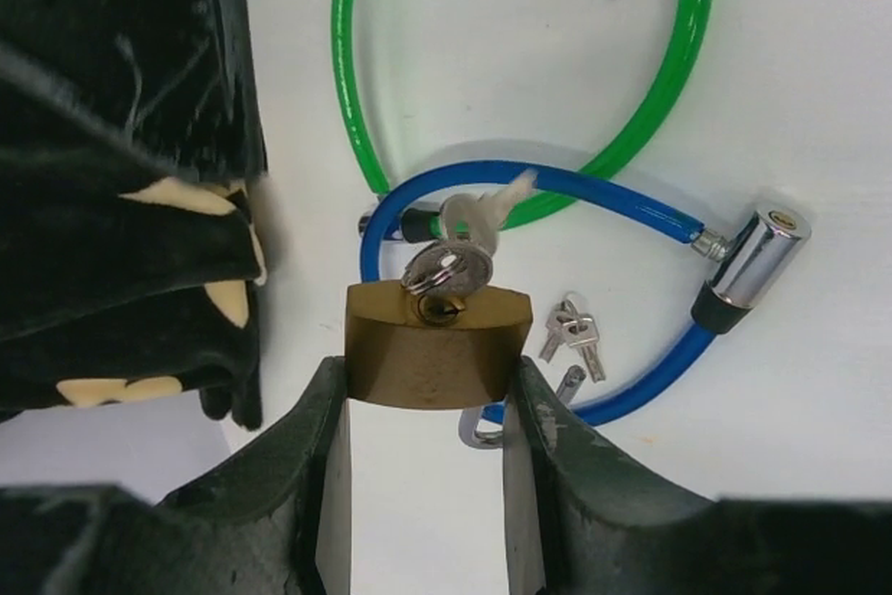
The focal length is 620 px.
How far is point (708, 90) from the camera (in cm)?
25.9
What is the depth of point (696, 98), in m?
0.264
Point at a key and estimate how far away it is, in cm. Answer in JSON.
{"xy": [580, 334], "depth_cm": 34.1}
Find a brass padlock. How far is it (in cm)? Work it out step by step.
Pixel: (431, 347)
Opposite edges: (346, 341), (520, 352)
Apparent size = sqrt((520 - 346)**2 + (352 - 341)**2) = 174 px
Physical size ~ 3.7 cm
Distance from the camera = focal length * physical size / apparent size = 620 * 3.7 / 174 = 13.2 cm
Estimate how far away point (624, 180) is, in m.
0.296
